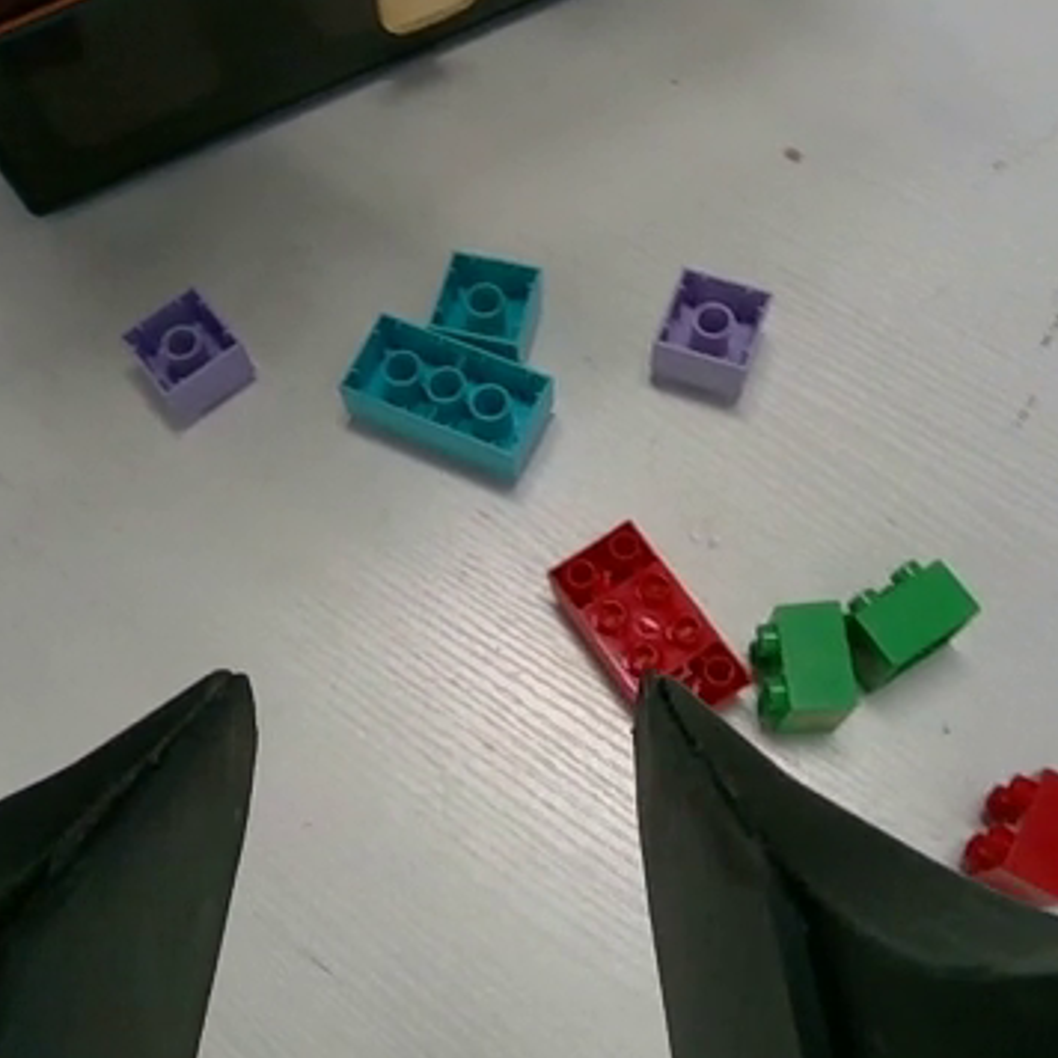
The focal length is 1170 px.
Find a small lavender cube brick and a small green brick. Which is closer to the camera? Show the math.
Small lavender cube brick: pixel (197, 364), depth: about 39.7 cm
Small green brick: pixel (803, 661), depth: about 33.1 cm
Comparison: 33.1 < 39.7
Answer: small green brick
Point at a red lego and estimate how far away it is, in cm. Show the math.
Location: (631, 613)
Edges: (603, 664), (687, 598)
Span in the image = sqrt((687 - 603)^2 + (664 - 598)^2) = 107 px
Physical span: about 3.3 cm
Depth = focal length * physical span / span in the image = 1170 * 3.3 / 107 = 36.1 cm
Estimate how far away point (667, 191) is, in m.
0.43
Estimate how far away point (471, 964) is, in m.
0.34
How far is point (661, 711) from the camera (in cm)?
13.3
